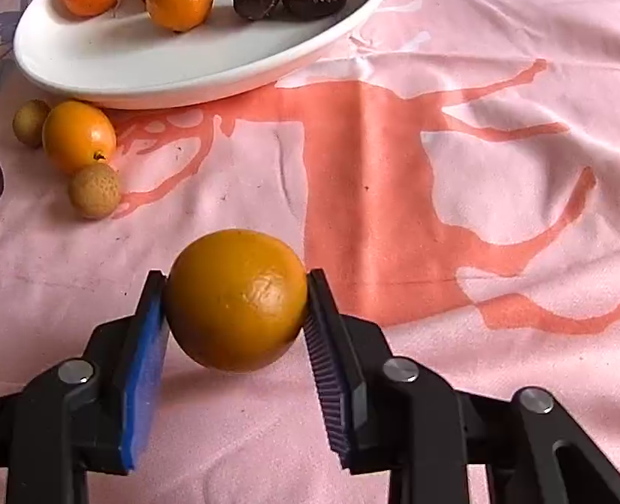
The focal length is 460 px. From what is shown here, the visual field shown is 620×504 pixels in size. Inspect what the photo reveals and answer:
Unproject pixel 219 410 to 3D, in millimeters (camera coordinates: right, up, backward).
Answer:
(-27, -51, -140)

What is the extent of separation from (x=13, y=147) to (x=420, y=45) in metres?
0.239

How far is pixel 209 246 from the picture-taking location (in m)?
0.116

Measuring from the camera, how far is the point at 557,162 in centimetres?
18.2

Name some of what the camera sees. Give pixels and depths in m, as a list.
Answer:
- cloth [546, 202]: 0.174 m

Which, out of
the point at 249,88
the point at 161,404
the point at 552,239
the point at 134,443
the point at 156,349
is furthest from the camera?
the point at 249,88

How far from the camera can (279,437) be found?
13.5 cm

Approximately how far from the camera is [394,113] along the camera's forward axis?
0.207 metres

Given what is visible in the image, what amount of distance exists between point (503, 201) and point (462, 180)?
0.064ft

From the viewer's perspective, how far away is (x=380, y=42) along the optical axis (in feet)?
0.771

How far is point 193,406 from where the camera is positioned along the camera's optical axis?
5.56 inches

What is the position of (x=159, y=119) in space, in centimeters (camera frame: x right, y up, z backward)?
(-7.7, 6.7, -22.2)

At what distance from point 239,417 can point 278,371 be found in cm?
1.9

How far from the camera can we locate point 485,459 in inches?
3.00

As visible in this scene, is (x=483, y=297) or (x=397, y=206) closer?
(x=483, y=297)

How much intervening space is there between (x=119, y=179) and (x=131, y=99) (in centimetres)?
3.6

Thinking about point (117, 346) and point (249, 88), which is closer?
point (117, 346)

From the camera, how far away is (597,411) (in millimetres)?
127
